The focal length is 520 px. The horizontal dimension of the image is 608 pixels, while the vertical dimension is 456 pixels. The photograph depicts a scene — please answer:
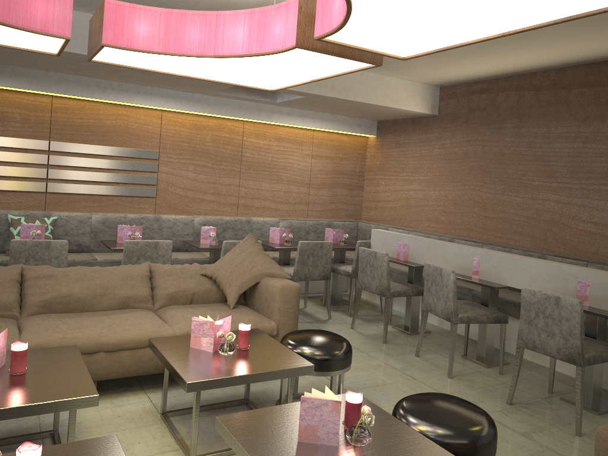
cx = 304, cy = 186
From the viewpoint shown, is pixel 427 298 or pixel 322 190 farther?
pixel 322 190

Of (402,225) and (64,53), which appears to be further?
(402,225)

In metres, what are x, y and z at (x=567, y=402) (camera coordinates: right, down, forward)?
(1.72, 1.41, 3.43)

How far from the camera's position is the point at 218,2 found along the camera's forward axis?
3584 mm

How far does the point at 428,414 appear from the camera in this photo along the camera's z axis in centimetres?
208

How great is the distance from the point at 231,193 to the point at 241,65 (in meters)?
3.50

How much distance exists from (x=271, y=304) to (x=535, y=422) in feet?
5.76

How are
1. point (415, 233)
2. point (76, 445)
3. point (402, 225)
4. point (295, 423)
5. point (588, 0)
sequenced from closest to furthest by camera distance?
point (588, 0) < point (76, 445) < point (295, 423) < point (415, 233) < point (402, 225)

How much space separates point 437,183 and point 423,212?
0.41 meters

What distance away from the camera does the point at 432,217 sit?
5.97 meters

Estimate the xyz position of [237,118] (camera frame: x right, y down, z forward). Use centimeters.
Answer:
(-77, -79, 608)

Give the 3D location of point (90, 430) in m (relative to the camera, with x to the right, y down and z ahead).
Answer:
(-1.07, 1.22, 2.63)

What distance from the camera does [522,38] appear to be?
12.9 ft

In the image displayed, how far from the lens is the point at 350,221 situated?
681 centimetres

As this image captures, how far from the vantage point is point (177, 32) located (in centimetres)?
258

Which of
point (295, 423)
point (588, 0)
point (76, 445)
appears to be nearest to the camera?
point (588, 0)

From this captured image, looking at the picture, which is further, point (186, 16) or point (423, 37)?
point (186, 16)

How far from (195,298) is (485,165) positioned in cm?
328

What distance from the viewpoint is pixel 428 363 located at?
401 cm

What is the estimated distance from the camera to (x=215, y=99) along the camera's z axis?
578 cm

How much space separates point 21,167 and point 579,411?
16.2 feet

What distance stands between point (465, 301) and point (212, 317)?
6.65ft

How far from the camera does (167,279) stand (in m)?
3.62
